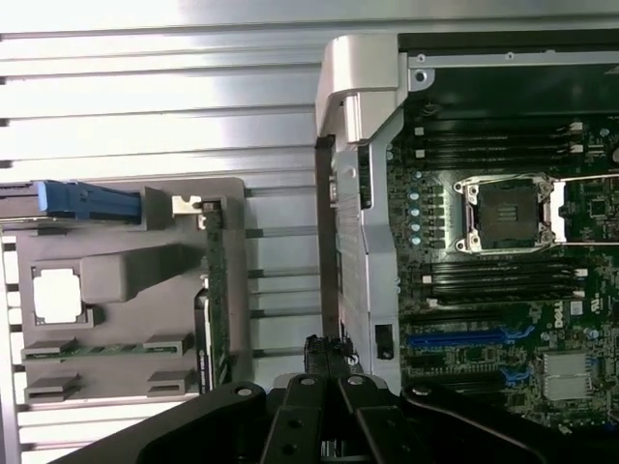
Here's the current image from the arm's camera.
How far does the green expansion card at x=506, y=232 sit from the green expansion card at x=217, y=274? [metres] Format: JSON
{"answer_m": 0.269}
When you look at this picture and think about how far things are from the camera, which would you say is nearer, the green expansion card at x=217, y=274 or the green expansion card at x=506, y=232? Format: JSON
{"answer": "green expansion card at x=217, y=274"}
